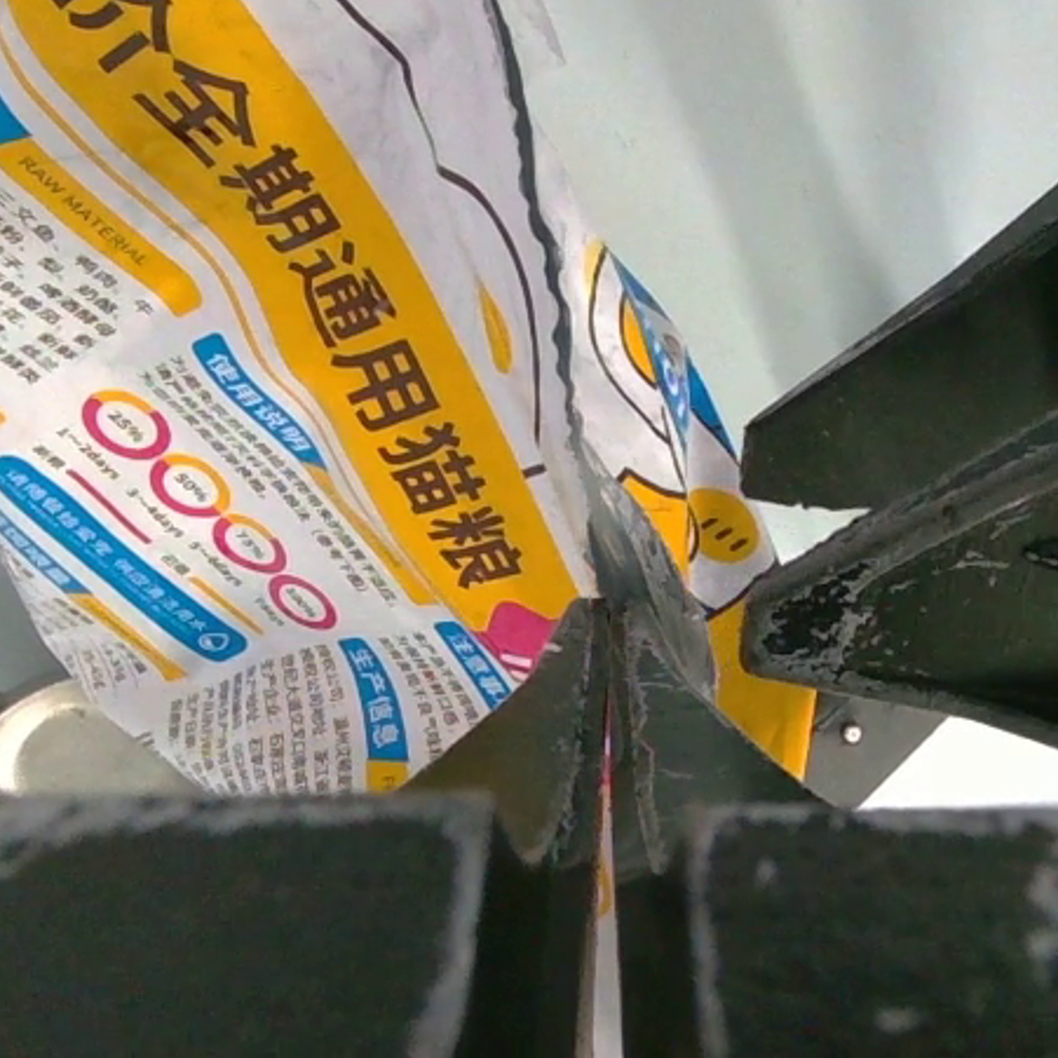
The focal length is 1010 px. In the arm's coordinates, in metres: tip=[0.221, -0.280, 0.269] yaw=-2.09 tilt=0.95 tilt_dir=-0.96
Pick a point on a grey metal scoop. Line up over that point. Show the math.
Grey metal scoop: at (45, 747)
Going straight down, the gripper lands at: (487, 590)
Error right in the picture ≈ -0.071 m
Error up in the picture ≈ -0.074 m
Picture right, in the arm's axes = (cos(yaw), sin(yaw)) = (cos(-2.09), sin(-2.09)) = (-0.496, -0.868)
Picture up, in the arm's axes = (-sin(yaw), cos(yaw)) = (0.868, -0.496)
Move = error right × picture right + error up × picture up = -0.071 × (-0.496, -0.868) + (-0.074) × (0.868, -0.496) = (-0.029, 0.098) m
New position = tip + move = (0.221, -0.280) + (-0.029, 0.098) = (0.192, -0.182) m
Length of the move = √((-0.029)² + 0.098²) = 0.102 m
Already lined up (within 0.02 m)? 0.102 ≥ 0.02, so no
